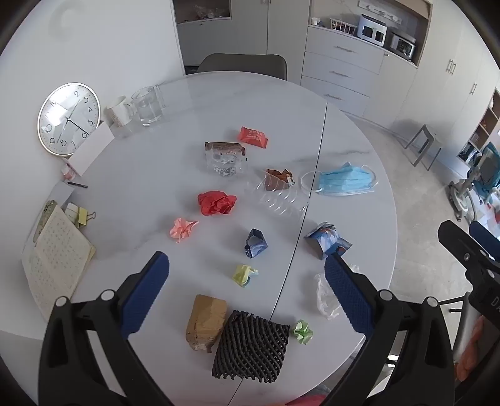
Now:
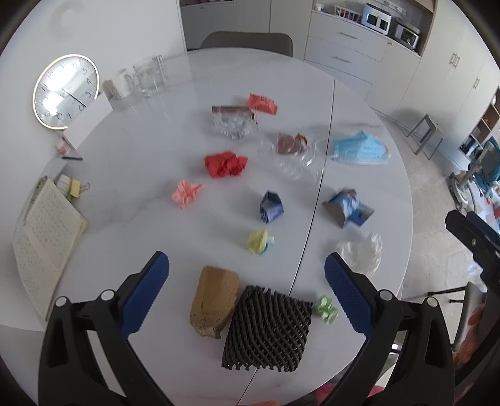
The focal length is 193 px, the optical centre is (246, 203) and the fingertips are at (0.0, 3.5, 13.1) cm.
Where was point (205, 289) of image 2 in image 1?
[197, 314]
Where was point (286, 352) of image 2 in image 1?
[265, 366]
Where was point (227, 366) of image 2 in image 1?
[216, 375]
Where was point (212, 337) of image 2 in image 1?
[204, 351]
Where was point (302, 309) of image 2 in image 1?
[280, 331]
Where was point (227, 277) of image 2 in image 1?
[216, 304]
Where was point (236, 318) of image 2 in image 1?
[224, 337]
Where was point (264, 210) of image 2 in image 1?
[249, 246]
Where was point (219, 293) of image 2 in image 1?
[210, 316]
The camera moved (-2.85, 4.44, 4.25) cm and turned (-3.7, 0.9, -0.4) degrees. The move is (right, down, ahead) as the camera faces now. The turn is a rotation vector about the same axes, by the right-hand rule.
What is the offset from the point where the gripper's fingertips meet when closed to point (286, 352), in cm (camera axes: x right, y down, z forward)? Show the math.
Same point in image 1: (265, 366)
Lens distortion: too large to triangulate
Depth: about 19.5 cm
Right of the camera: about 5.3 cm
Down from the camera: about 19.8 cm
From the fingertips = (right, down, depth) - fingertips = (5.3, 19.8, 19.5) - (0.0, 3.5, 13.1) = (5.3, 16.3, 6.4) cm
Between the fingers? no
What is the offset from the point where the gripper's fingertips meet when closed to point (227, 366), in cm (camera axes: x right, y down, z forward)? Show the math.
Same point in image 1: (216, 375)
Lens distortion: too large to triangulate
Depth: about 18.8 cm
Right of the camera: about -2.6 cm
Down from the camera: about 21.8 cm
From the fingertips = (right, down, depth) - fingertips = (-2.6, 21.8, 18.8) - (0.0, 3.5, 13.1) = (-2.6, 18.3, 5.7) cm
Between the fingers? no
